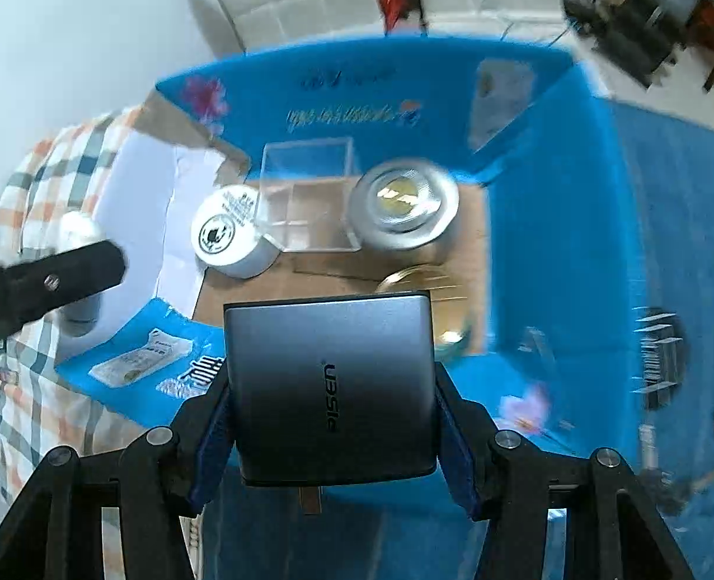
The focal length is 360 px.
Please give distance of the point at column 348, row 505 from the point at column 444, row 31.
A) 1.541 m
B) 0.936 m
B

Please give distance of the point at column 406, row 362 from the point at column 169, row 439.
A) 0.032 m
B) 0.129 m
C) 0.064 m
C

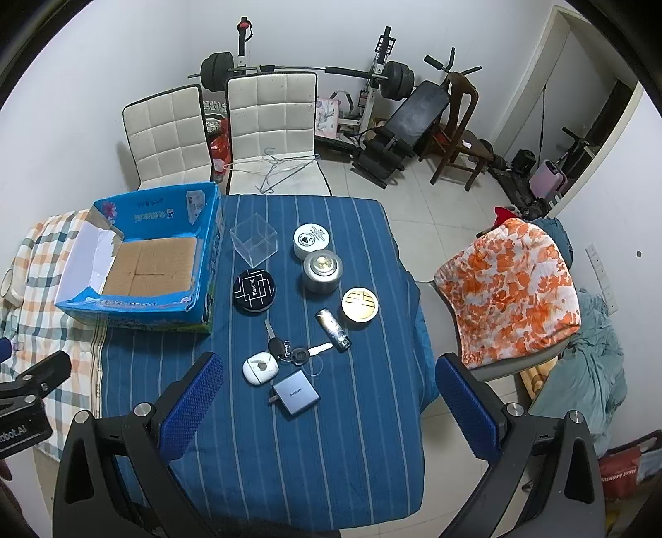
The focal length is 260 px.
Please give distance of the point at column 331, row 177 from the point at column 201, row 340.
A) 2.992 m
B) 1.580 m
B

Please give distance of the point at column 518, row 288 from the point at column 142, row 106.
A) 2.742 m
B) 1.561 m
B

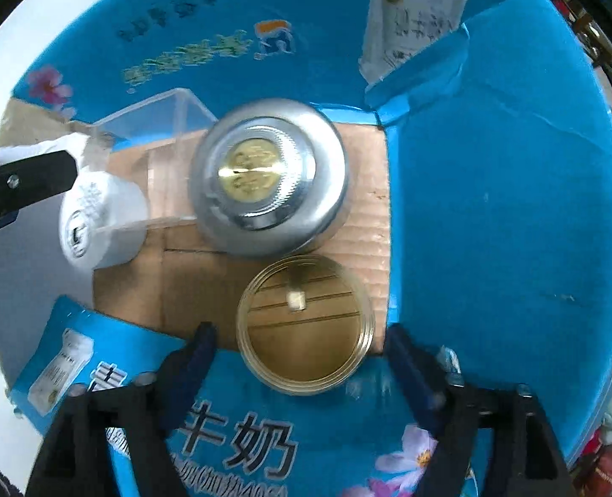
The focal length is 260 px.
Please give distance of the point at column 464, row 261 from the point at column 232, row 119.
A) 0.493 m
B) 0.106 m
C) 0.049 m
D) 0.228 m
B

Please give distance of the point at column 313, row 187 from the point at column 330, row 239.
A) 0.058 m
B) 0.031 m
A

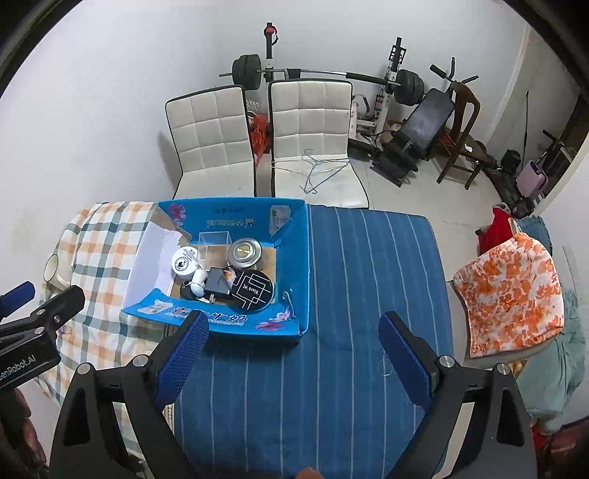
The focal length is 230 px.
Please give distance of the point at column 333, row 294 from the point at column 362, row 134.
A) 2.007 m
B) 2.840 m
A

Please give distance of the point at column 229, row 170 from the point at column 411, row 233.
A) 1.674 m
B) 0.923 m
B

